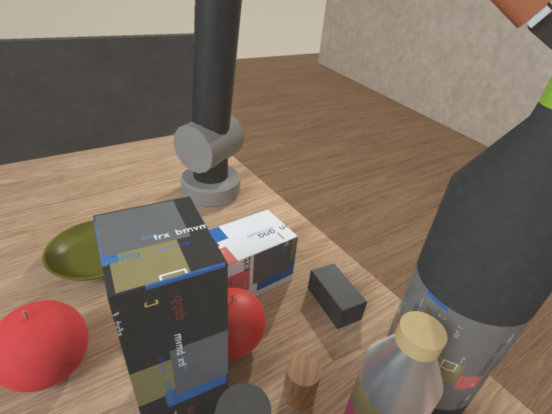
The estimated depth of the cylinder near (301, 381) from the camera is 0.322m.
Taking the point at (198, 268) as the reference, the bottle near (401, 370) is farther away by 0.035m.
The photo places the box near (168, 304) at a depth of 0.205m.
The distance from the camera to the point at (221, 177) is 0.605m.
Measured from the camera, the point at (194, 247) is 0.218m away.
